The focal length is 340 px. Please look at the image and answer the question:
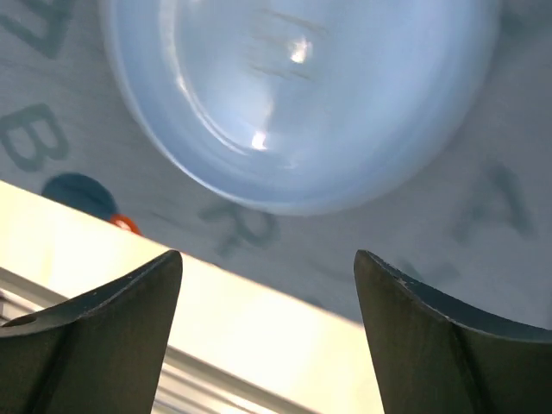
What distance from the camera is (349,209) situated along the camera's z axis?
9.72 inches

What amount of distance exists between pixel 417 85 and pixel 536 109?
73 mm

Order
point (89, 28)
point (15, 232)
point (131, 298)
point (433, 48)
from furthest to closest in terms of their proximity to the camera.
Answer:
point (15, 232) → point (89, 28) → point (433, 48) → point (131, 298)

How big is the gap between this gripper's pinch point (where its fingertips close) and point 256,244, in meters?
0.12

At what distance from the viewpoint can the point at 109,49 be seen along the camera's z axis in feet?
0.72

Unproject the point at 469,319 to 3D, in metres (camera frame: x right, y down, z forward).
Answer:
(0.044, 0.025, 0.076)

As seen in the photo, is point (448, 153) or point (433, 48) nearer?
point (433, 48)

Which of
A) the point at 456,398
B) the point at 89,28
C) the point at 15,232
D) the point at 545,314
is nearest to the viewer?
the point at 456,398

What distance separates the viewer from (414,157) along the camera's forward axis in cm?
22.2

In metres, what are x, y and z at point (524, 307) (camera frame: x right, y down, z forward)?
(0.196, 0.077, 0.263)

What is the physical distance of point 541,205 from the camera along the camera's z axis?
0.738 ft

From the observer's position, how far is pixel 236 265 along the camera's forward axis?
28.3 cm

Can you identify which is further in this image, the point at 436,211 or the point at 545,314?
the point at 545,314

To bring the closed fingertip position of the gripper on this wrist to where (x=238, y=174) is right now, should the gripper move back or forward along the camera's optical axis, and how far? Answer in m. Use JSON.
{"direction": "forward", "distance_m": 0.094}

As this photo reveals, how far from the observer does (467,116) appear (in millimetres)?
206

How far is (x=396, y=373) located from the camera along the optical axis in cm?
10.1

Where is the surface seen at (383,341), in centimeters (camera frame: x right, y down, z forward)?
(3.6, 4.4, 11.2)

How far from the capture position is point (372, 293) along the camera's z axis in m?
0.12

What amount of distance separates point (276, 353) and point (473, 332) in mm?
288

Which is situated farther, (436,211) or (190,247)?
(190,247)

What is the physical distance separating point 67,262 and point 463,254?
1.117 ft

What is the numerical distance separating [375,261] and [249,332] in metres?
0.23

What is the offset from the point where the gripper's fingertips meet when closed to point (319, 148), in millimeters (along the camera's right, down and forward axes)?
(33, -61, 79)

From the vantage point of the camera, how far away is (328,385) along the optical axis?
1.104 feet

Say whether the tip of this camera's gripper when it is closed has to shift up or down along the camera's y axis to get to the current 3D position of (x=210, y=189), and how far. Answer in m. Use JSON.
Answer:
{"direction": "up", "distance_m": 0.035}

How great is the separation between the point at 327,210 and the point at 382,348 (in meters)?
0.14

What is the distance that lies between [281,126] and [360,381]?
25.8 centimetres
